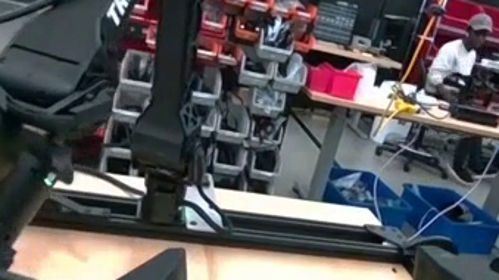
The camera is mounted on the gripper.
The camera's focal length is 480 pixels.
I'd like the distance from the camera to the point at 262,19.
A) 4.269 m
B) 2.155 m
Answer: B) 2.155 m
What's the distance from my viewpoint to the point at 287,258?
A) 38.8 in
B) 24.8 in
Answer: B) 24.8 in
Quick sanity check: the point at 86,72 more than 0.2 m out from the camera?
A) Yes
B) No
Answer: A) Yes
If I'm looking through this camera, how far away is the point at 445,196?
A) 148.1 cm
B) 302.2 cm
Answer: B) 302.2 cm
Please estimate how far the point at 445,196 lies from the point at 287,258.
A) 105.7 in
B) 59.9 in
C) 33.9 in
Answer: A) 105.7 in
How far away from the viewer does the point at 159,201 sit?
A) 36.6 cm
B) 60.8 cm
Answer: B) 60.8 cm
